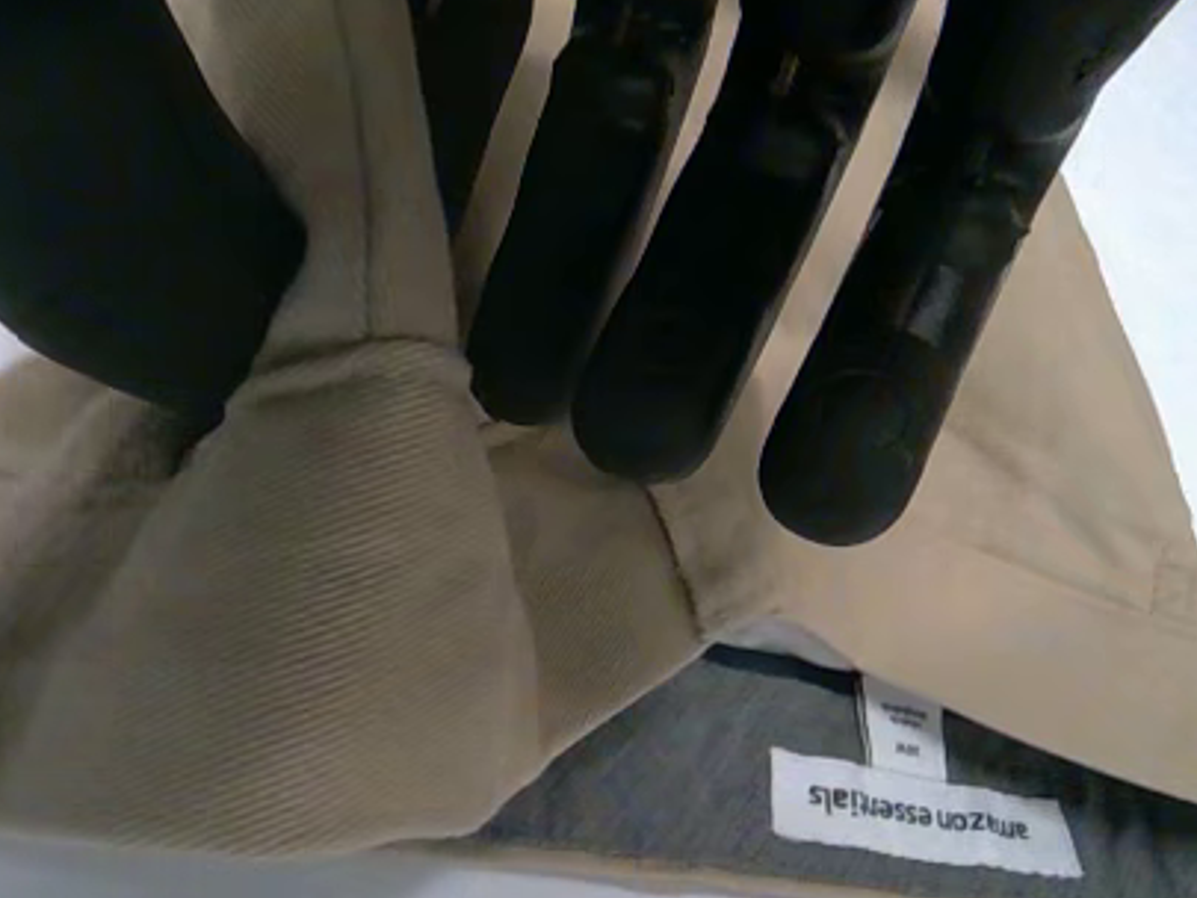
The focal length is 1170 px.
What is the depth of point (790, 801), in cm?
21.7
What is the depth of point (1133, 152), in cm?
42.7
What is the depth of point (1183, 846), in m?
0.241
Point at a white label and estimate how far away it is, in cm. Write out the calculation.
Pixel: (929, 807)
Edge pixels: (918, 860), (931, 781)
Size in the image = √((931 - 918)² + (860 - 781)²) = 80 px
Actual size ≈ 1.6 cm
Depth = focal length · actual size / size in the image = 1170 · 1.6 / 80 = 23.4 cm
